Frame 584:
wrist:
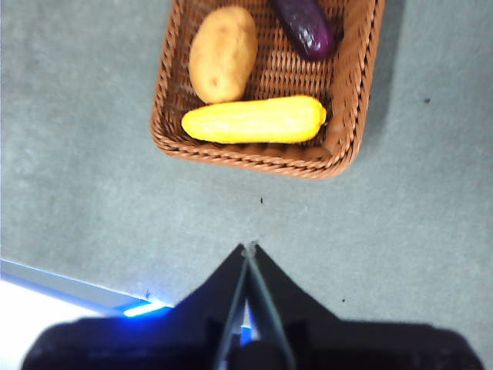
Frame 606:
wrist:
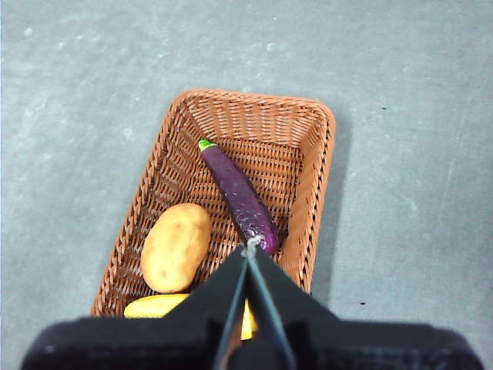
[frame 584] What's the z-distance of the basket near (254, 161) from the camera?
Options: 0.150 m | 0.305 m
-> 0.305 m
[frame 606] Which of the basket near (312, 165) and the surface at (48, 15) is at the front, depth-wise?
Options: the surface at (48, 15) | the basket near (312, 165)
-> the basket near (312, 165)
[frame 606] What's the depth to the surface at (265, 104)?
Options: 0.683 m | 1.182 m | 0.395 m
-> 0.395 m
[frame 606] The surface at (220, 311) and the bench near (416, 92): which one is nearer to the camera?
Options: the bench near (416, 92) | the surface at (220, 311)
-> the surface at (220, 311)
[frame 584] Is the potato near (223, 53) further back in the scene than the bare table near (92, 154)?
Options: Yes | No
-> No
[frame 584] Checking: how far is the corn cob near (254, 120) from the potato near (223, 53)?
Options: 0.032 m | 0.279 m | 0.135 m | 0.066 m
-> 0.066 m
